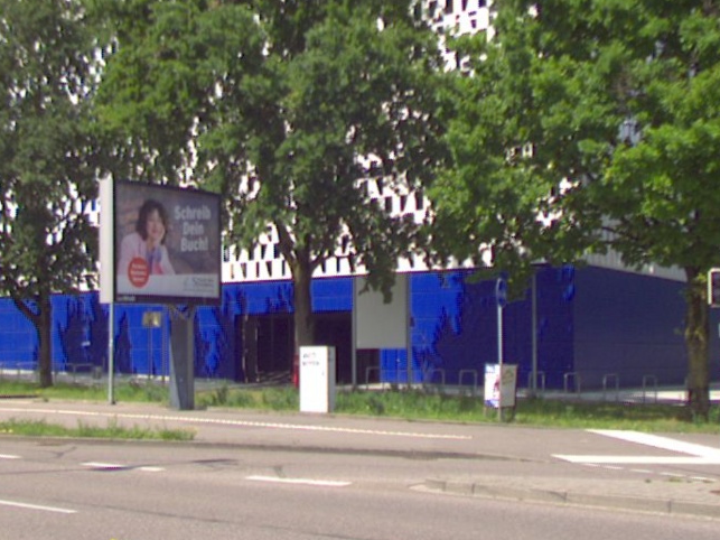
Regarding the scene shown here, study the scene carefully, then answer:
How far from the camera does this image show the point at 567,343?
4270 centimetres

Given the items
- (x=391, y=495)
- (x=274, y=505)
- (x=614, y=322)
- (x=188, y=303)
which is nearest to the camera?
(x=274, y=505)

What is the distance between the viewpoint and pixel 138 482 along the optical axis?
1344 centimetres

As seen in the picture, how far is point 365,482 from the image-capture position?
44.8 feet

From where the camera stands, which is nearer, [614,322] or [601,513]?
[601,513]

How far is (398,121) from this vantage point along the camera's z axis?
2830 cm

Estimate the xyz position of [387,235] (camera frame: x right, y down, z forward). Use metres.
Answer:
(0.69, -0.88, 30.80)

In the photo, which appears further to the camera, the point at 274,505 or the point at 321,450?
the point at 321,450

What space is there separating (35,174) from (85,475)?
934 inches

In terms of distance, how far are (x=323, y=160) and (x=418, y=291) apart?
18.7 meters

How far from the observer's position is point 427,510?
10.7m

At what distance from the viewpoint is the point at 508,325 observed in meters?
43.9

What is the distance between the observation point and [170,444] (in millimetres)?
18905

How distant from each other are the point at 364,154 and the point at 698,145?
1312cm

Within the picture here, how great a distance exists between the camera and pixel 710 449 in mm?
20914

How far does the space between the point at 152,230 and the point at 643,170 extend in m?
11.1

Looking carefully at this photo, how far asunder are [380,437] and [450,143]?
36.4ft

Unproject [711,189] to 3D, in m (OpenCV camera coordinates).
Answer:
(7.18, -1.57, 24.23)

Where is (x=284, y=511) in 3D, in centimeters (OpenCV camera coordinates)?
(-73, 225, 1059)

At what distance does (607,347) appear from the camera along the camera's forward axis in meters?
45.7

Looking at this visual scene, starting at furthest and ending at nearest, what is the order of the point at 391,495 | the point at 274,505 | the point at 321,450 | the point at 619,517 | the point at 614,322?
1. the point at 614,322
2. the point at 321,450
3. the point at 391,495
4. the point at 274,505
5. the point at 619,517

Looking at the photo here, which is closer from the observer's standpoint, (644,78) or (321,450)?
(321,450)

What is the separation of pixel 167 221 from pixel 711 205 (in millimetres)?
12151
